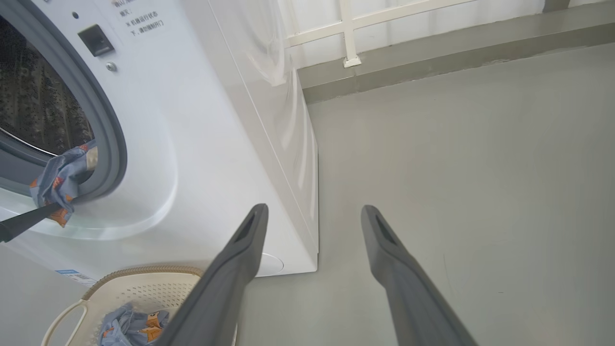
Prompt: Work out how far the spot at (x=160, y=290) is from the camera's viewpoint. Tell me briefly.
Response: About 45.9cm.

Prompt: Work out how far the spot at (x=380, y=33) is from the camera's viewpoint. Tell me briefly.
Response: About 86.5cm.

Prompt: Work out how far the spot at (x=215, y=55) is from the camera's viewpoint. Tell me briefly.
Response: About 19.3cm.

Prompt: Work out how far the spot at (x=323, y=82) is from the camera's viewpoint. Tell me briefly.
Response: About 84.9cm.

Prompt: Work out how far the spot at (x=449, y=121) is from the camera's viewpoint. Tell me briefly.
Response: About 62.8cm.

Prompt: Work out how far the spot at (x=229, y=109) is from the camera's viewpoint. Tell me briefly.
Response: About 21.2cm.

